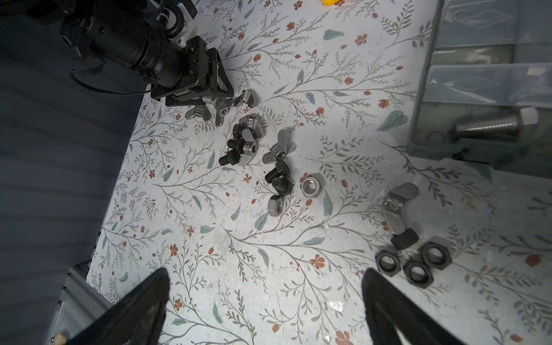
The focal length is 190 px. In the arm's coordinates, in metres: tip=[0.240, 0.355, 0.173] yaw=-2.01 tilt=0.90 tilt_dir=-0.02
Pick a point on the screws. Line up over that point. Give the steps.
Screws: at (230, 156)
Spot straight below the gripper: (325, 254)
Offset right in the picture ≈ -0.126 m
Offset up in the picture ≈ 0.131 m
Picture right, in the arm's axes = (cos(yaw), sin(yaw)) = (cos(-2.01), sin(-2.01)) = (-0.425, -0.905)
Picture up, in the arm's axes = (-sin(yaw), cos(yaw)) = (0.905, -0.425)
Move = offset right * picture right + offset up * picture up = -0.126 * (-0.425, -0.905) + 0.131 * (0.905, -0.425) = (0.172, 0.058) m
New position = tip + move = (0.240, 0.355) + (0.172, 0.058) = (0.412, 0.413) m
Length of the move = sqrt(0.172^2 + 0.058^2) = 0.182 m
Lined up before the move (within 0.02 m)? 0.182 >= 0.02, so no
